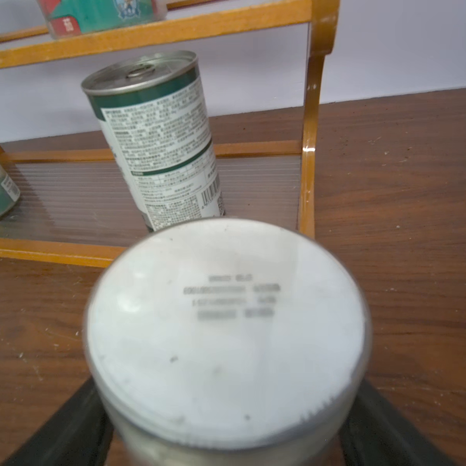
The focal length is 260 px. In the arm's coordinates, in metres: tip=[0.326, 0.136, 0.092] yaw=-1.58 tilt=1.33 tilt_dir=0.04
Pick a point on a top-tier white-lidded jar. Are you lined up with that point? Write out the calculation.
Top-tier white-lidded jar: pixel (228, 329)
Going straight down, the gripper lands at: (216, 383)
Offset right in the image ≈ 0.010 m
Offset up in the image ≈ -0.002 m
Image right, in the arm's axes = (cos(yaw), sin(yaw)) = (cos(-1.58), sin(-1.58)) = (-0.009, -1.000)
Image up, in the arm's axes = (-sin(yaw), cos(yaw)) = (1.000, -0.009)
Move = offset right × image right + offset up × image up = 0.010 × (-0.009, -1.000) + (-0.002) × (1.000, -0.009) = (-0.002, -0.010) m
New position = tip + move = (0.326, 0.136) + (-0.002, -0.010) = (0.324, 0.126) m
Distance to move = √((-0.002)² + (-0.010)²) = 0.010 m
Lined up (within 0.02 m)? 0.010 < 0.02, so yes
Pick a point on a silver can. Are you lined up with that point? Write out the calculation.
Silver can: pixel (145, 94)
Going straight down, the gripper lands at: (216, 383)
Offset right in the image ≈ -0.030 m
Offset up in the image ≈ 0.122 m
Image right, in the arm's axes = (cos(yaw), sin(yaw)) = (cos(-1.58), sin(-1.58)) = (-0.009, -1.000)
Image up, in the arm's axes = (-sin(yaw), cos(yaw)) = (1.000, -0.009)
Move = offset right × image right + offset up × image up = -0.030 × (-0.009, -1.000) + 0.122 × (1.000, -0.009) = (0.122, 0.029) m
New position = tip + move = (0.326, 0.136) + (0.122, 0.029) = (0.448, 0.165) m
Distance to move = √(0.122² + 0.029²) = 0.125 m
Lined up (within 0.02 m)? 0.125 ≥ 0.02, so no
